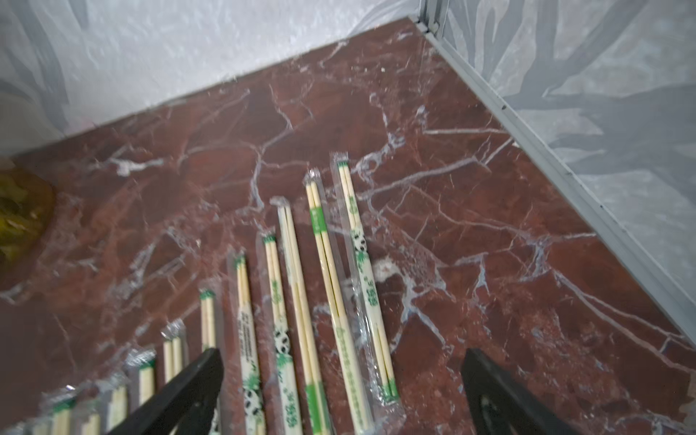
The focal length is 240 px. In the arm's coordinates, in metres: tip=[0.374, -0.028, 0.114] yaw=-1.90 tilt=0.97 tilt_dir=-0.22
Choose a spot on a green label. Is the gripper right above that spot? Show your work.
Green label: pixel (317, 213)
Going straight down, the gripper lands at: (361, 360)
Error right in the image ≈ -0.039 m
Error up in the image ≈ 0.118 m
Image right, in the arm's axes = (cos(yaw), sin(yaw)) = (cos(-1.90), sin(-1.90)) = (-0.323, -0.946)
Image up, in the arm's axes = (-sin(yaw), cos(yaw)) = (0.946, -0.323)
Move = error right × image right + error up × image up = -0.039 × (-0.323, -0.946) + 0.118 × (0.946, -0.323) = (0.124, -0.001) m
Goal = tip + move = (0.374, -0.028) + (0.124, -0.001) = (0.498, -0.029) m
Length of the move = √(0.124² + (-0.001)²) = 0.124 m
Lined up (within 0.02 m)? 0.124 ≥ 0.02, so no
